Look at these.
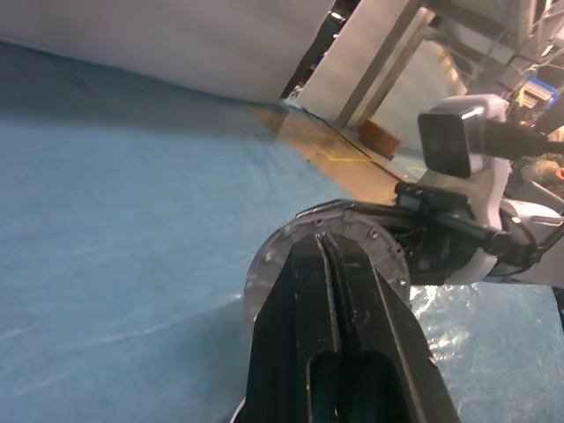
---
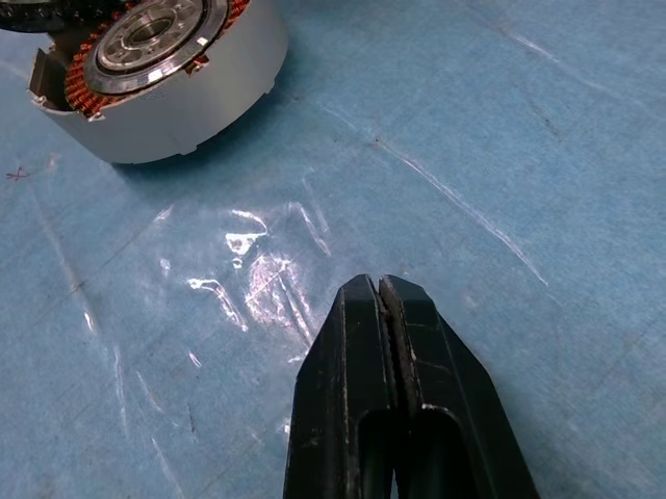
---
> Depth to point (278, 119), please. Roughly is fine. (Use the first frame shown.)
Looks like 85 centimetres.
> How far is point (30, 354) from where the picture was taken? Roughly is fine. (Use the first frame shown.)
I'd estimate 17 centimetres.
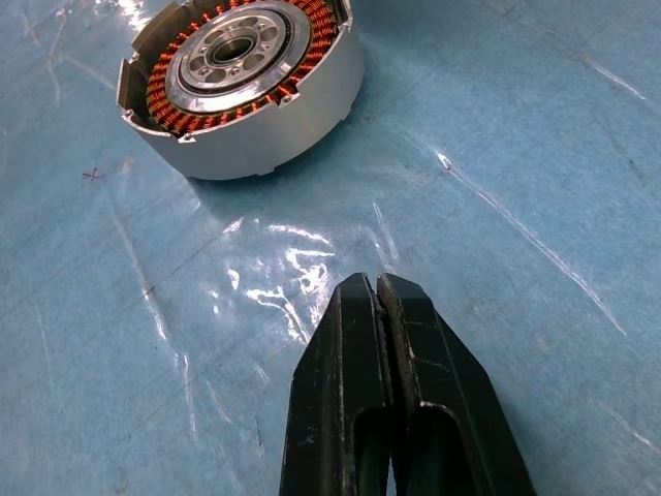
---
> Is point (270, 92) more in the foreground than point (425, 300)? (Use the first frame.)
no
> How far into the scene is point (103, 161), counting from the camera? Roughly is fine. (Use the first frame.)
34 centimetres from the camera.
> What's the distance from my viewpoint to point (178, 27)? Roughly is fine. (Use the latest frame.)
Point (178, 27) sits about 17 centimetres away.
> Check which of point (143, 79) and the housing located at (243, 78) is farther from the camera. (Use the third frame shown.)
Farther: point (143, 79)
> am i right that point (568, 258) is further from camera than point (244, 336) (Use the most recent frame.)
no
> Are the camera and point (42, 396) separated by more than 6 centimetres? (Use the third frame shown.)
yes
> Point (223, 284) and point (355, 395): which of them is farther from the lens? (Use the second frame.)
Point (223, 284), I'd say.
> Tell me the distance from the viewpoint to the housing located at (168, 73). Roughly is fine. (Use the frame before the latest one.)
Somewhere near 13 centimetres.
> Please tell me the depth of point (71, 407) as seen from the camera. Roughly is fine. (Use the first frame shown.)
16 centimetres or so.
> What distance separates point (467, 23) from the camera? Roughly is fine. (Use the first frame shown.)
About 86 centimetres.
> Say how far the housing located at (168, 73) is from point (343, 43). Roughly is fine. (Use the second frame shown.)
approx 7 centimetres
